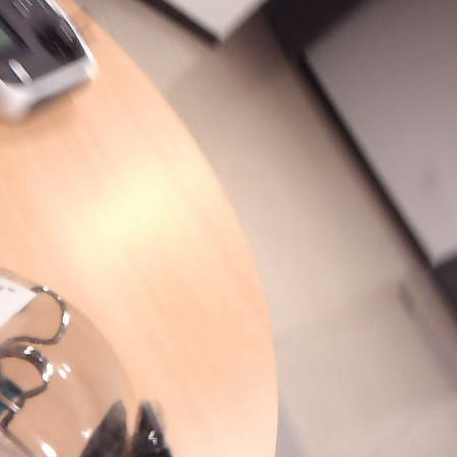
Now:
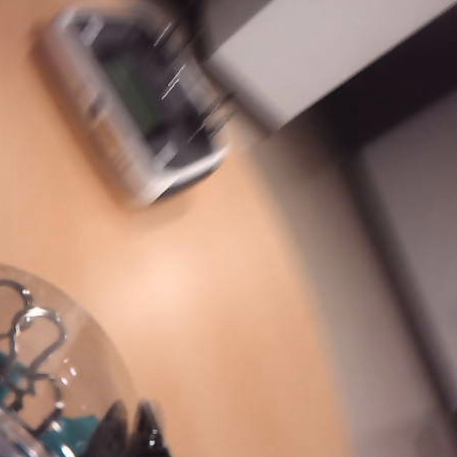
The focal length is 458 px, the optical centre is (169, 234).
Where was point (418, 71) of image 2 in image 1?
out of view
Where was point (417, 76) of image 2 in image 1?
out of view
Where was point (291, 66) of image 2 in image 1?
out of view
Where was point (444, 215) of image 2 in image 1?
[399, 94]
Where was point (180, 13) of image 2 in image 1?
out of view
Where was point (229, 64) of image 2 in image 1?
out of view
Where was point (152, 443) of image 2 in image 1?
on the gripper
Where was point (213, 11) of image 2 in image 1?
out of view
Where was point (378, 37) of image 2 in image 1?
out of view
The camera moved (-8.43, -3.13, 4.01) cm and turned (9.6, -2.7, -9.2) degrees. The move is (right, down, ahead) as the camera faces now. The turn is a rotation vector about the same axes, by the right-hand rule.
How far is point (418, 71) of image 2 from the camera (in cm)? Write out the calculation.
Same point in image 1: out of view, so can't triangulate
Depth by eye ≈ 486.5 cm
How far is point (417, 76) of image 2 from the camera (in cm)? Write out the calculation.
Same point in image 1: out of view, so can't triangulate
Depth by eye ≈ 486.9 cm
